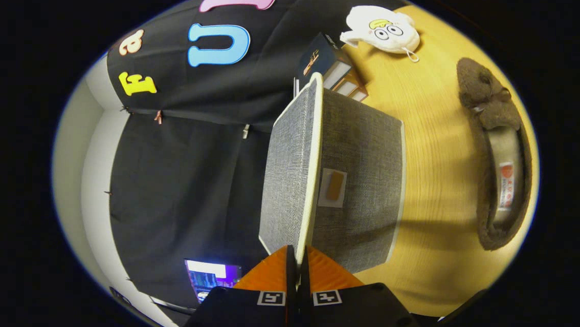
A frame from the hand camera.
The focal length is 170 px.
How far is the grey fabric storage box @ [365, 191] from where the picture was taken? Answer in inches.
7.1in.
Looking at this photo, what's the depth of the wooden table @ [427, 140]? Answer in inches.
7.6in.
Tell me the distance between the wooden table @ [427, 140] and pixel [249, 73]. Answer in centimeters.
83.0cm.
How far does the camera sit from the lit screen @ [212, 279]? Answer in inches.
25.1in.
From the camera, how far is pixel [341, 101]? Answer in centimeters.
17.5cm.
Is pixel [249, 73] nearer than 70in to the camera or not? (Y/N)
Y.
